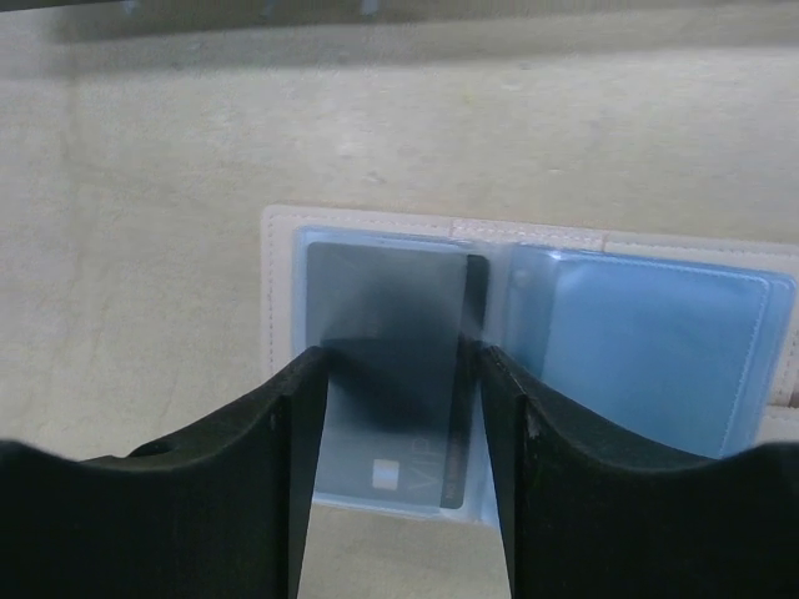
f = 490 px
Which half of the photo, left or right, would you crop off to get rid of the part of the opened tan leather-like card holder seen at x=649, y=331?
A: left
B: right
B
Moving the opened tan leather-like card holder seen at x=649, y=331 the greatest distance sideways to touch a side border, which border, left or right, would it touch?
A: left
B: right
A
